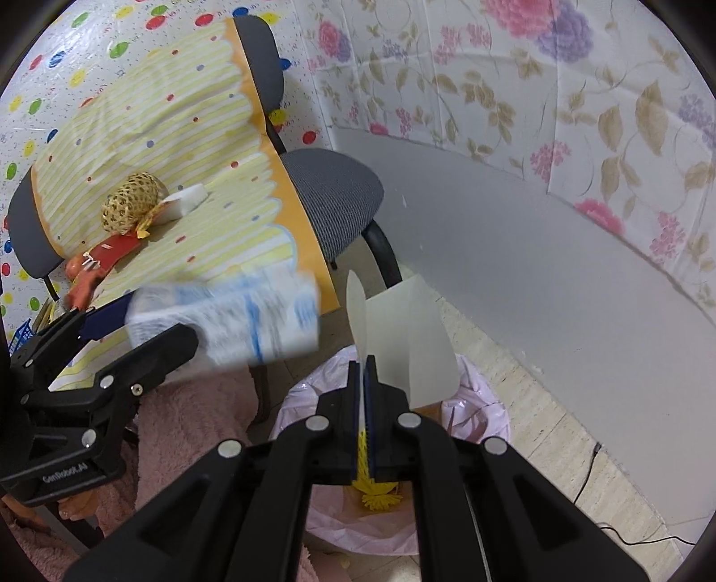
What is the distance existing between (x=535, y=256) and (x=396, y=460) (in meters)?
0.436

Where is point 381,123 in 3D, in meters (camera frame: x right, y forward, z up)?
(0.055, 0.523, 0.401)

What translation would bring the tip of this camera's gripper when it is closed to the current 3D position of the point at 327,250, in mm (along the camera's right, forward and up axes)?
(-25, 91, 79)

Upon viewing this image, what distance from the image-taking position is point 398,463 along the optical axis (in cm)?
6.6

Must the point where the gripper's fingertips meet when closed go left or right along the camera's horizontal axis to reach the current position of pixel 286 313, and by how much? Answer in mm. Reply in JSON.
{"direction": "left", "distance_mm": 39}

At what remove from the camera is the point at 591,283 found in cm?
29.5

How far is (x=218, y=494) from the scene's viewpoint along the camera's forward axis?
4.7 cm

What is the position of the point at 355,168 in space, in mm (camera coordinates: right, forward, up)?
(-2, 278, 147)

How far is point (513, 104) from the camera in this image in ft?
0.832

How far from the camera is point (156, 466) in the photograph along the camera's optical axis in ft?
0.612

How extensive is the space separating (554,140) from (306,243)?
1.085 feet

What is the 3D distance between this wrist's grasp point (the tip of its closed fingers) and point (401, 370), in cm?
2.1

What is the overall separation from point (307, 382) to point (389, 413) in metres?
0.275

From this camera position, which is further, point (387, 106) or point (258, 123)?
point (387, 106)

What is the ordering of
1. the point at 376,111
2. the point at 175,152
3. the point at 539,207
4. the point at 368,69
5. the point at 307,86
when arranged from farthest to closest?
the point at 307,86 > the point at 376,111 > the point at 368,69 > the point at 175,152 > the point at 539,207

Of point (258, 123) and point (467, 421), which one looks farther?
point (258, 123)

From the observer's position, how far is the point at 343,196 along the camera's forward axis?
24.3 centimetres

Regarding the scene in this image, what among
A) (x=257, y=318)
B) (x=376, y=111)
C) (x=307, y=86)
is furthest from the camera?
(x=307, y=86)

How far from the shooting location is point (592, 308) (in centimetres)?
30.9

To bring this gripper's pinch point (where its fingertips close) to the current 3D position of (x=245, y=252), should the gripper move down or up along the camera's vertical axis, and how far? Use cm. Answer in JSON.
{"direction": "up", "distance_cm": 7.9}

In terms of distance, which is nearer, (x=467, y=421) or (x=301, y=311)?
(x=301, y=311)

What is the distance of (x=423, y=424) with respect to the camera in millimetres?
75

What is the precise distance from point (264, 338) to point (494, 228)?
44.1cm

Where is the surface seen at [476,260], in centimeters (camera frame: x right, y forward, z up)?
(24.5, 52.5, 8.7)

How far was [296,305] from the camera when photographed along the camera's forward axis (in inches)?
5.73

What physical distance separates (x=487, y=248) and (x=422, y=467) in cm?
49.8

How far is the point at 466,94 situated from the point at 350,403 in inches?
17.44
